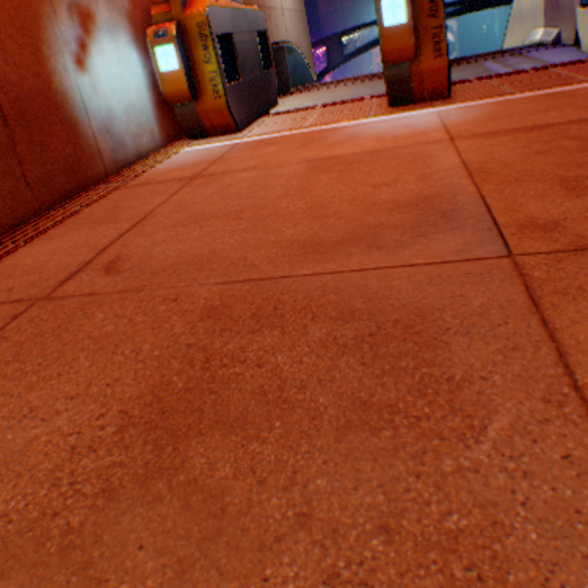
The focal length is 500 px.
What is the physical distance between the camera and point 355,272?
148cm

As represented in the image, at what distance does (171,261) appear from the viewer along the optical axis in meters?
1.84

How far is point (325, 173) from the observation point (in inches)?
99.7

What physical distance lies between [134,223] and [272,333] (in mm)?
1381

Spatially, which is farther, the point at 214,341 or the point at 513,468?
the point at 214,341

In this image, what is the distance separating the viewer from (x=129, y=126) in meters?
3.75

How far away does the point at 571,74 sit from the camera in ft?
12.4

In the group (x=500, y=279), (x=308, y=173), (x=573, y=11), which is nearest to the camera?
(x=500, y=279)

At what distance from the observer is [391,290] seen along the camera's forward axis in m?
1.34

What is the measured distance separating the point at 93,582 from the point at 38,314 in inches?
42.3

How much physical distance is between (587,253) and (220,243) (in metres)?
1.20

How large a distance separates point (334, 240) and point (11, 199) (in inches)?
75.1

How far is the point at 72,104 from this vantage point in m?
3.10

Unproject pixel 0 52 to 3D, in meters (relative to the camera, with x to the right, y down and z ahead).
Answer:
(-1.59, -1.31, 2.54)

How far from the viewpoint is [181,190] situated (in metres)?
2.79

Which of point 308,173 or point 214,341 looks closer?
point 214,341

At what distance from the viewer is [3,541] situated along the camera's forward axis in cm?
87

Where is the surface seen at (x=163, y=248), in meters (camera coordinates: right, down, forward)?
(-0.52, -0.19, 1.97)

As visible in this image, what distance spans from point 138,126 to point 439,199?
2.88m

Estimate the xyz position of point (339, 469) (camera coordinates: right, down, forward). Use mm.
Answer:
(73, 276, 868)

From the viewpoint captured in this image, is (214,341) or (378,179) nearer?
(214,341)

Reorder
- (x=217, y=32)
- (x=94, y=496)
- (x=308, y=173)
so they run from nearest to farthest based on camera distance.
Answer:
(x=94, y=496)
(x=308, y=173)
(x=217, y=32)

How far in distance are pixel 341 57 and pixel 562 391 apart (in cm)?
2041
